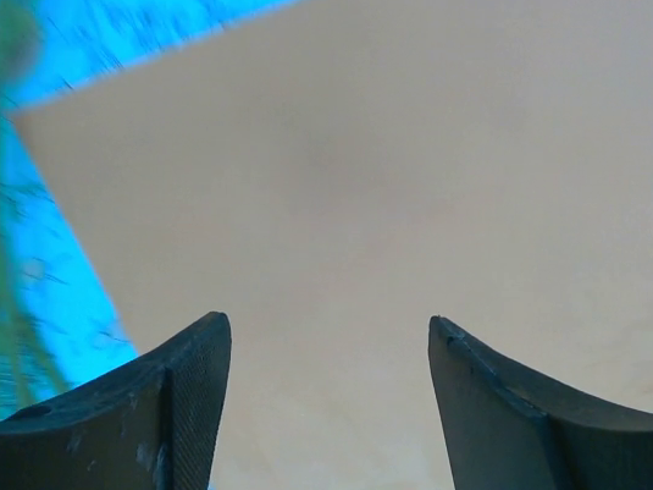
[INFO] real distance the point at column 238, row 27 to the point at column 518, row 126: 6 in
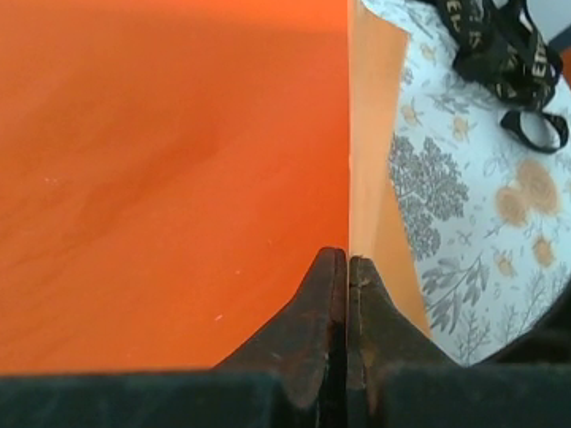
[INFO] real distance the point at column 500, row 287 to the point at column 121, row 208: 9 in
